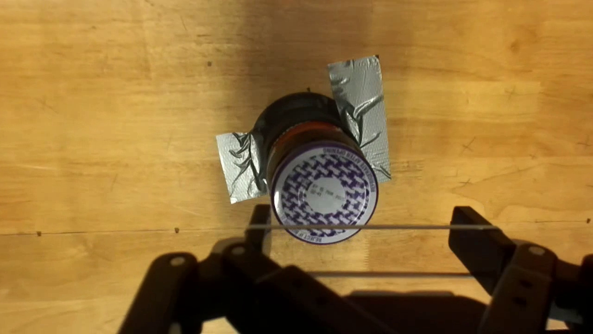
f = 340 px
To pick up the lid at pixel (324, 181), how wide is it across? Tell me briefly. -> roughly 6 centimetres
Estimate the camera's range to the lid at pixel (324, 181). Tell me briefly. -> Roughly 20 centimetres from the viewpoint.
